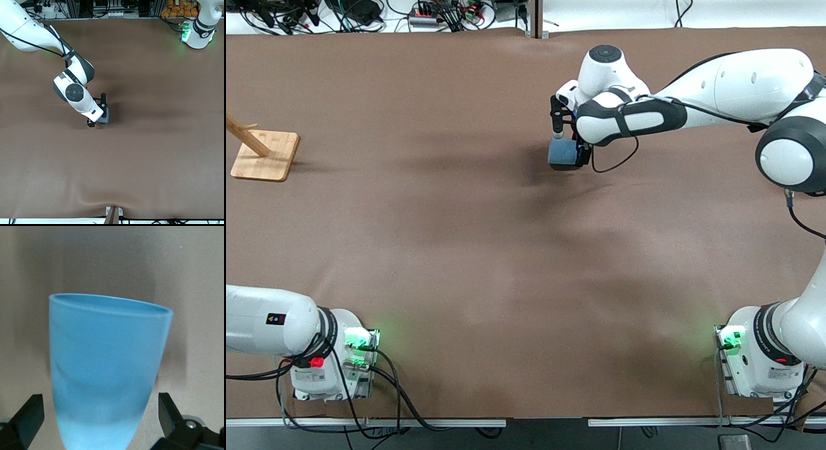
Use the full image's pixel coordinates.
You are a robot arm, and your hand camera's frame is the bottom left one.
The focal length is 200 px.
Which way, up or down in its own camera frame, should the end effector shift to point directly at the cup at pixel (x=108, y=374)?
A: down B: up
B
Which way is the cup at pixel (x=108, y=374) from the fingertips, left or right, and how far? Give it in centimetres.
0.6 centimetres right.
